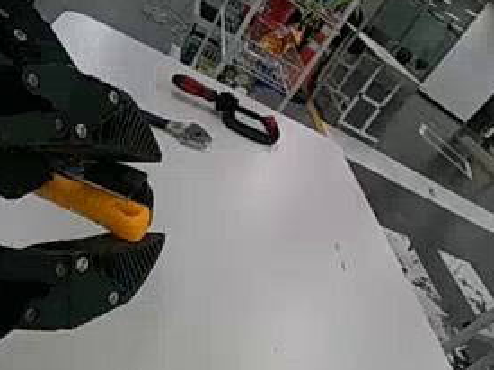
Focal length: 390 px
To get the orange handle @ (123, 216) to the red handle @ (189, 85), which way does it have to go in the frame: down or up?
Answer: up
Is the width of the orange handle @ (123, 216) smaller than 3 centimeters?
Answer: yes
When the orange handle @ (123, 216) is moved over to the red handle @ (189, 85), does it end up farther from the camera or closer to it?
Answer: farther
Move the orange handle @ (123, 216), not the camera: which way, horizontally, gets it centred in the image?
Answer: right
